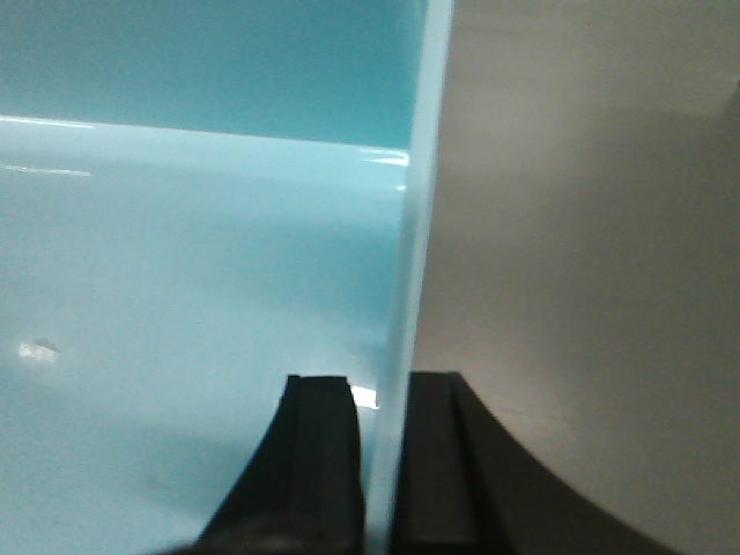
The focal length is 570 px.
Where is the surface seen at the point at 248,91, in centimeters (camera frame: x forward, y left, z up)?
(19.1, 4.0, 5.6)

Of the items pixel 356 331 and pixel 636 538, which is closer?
pixel 636 538

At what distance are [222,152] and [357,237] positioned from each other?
0.198ft

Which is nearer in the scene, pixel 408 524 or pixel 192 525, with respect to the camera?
pixel 408 524

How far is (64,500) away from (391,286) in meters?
0.131

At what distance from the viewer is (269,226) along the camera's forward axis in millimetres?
211

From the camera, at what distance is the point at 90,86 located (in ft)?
0.662

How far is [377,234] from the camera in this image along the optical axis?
0.211 m

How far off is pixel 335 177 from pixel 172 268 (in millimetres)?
69

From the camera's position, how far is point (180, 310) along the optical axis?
8.18 inches

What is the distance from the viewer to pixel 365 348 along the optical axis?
20.3 centimetres

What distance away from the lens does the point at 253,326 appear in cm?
20.5

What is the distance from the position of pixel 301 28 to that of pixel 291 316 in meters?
0.097

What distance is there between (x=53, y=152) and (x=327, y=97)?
112 millimetres

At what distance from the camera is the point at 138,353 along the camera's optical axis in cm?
20.7

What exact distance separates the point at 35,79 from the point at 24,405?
11.5 centimetres

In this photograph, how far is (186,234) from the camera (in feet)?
0.697

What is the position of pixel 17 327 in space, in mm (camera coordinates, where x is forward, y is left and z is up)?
(211, 128, -25)

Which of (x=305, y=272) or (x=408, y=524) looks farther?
(x=305, y=272)

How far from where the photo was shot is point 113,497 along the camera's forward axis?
19.4 centimetres

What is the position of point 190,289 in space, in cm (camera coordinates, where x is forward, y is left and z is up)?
(21.0, 6.5, -1.1)
